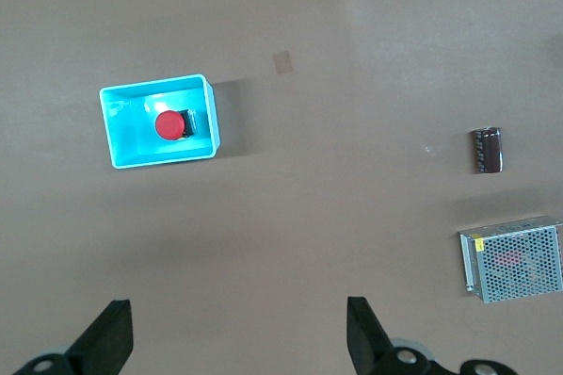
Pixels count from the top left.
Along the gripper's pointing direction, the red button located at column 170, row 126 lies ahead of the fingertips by 315 millimeters.
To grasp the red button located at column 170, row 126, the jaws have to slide left.
